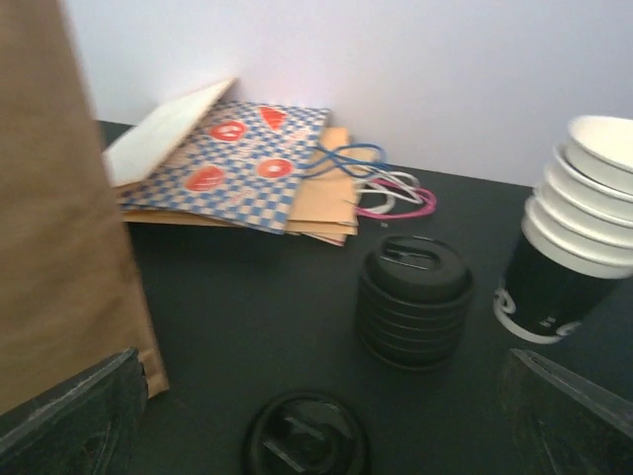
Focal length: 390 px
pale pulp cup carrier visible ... NO.
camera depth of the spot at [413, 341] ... 28.3 centimetres.
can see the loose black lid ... YES.
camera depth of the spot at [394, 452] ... 25.6 centimetres.
